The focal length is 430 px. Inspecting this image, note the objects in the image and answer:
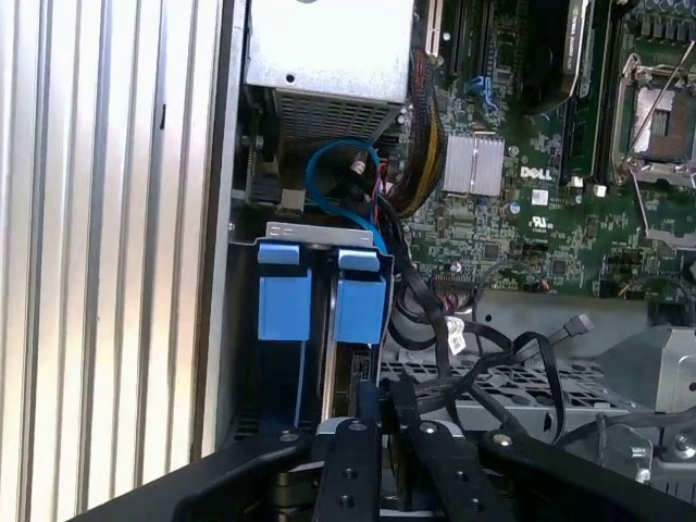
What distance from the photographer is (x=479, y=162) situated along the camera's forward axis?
12.24 inches

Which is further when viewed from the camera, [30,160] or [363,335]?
[30,160]

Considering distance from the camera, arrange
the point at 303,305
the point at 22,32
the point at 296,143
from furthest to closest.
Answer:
the point at 22,32, the point at 296,143, the point at 303,305

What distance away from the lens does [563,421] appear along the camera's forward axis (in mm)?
245

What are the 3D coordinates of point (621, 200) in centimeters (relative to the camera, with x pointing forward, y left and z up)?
(33.8, -21.6, 5.2)

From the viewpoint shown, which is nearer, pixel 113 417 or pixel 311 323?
pixel 311 323

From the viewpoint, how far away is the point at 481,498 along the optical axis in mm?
80

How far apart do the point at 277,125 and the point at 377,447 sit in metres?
0.15

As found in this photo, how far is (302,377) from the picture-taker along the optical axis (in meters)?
0.21

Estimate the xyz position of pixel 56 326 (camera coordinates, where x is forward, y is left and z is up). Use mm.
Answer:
(312, 215, -45)

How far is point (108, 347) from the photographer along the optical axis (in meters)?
0.32

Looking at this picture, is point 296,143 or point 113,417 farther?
point 113,417

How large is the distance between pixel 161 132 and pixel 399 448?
0.948 ft

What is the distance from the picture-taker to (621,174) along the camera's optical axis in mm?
335

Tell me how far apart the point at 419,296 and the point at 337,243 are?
0.06m

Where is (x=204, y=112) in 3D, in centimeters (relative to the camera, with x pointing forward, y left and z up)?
(31.8, 10.7, 11.4)

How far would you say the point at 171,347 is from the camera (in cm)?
32.5

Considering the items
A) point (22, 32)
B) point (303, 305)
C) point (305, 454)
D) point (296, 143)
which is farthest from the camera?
point (22, 32)

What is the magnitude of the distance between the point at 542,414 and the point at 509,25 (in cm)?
27.4

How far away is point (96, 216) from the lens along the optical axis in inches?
12.27

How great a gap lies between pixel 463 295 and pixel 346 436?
23.2 centimetres

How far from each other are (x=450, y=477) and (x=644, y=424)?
0.646 ft

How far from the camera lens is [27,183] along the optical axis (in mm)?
302
